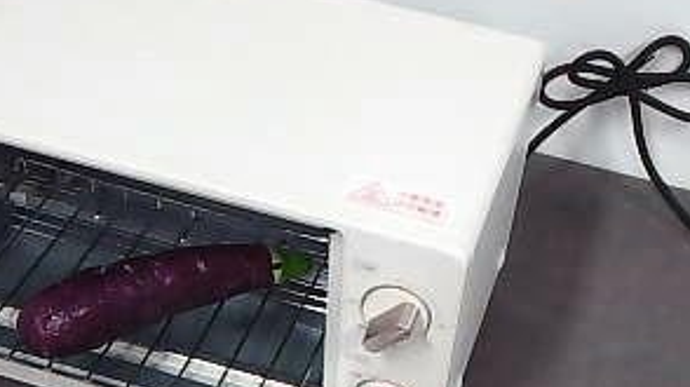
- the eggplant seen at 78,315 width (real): 36 mm
